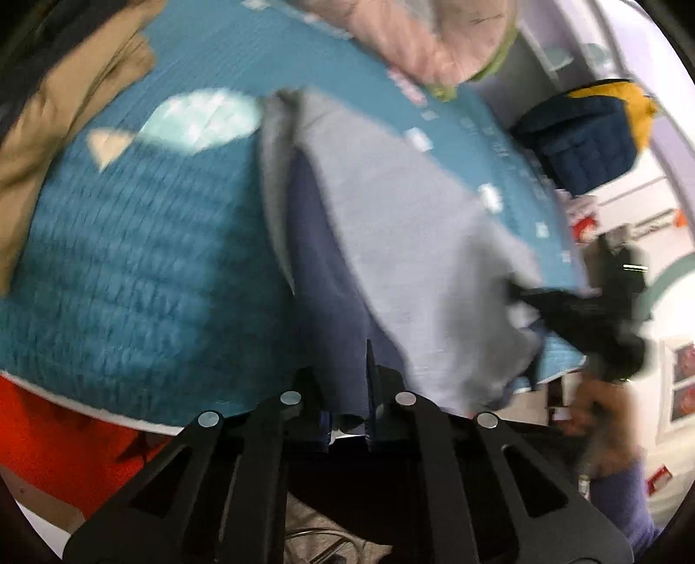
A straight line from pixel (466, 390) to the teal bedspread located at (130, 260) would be 26.9 cm long.
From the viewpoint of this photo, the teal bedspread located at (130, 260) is 9.9 cm away.
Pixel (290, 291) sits 15.1 cm from the camera.
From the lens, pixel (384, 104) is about 30.4 cm away.
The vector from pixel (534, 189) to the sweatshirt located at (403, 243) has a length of 106.1 cm.
